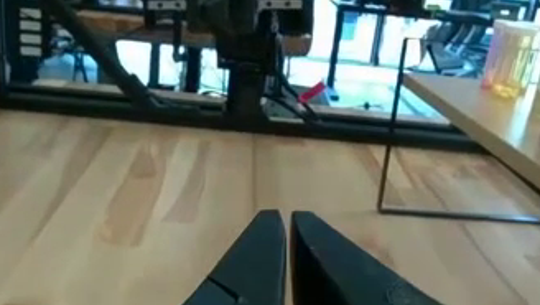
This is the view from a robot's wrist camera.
The real-world distance between pixel column 200, row 20 and pixel column 20, row 251 is approximately 29 centimetres.
Looking at pixel column 451, row 2 and pixel column 354, row 236, the one further back is pixel column 451, row 2.
Of pixel column 35, row 165 and pixel column 466, row 304, the camera is farther from pixel column 35, row 165.
Pixel column 20, row 251 lies at roughly 42 centimetres from the camera.
Relative to the camera, pixel column 369, row 218 sits at a depth of 55 centimetres.
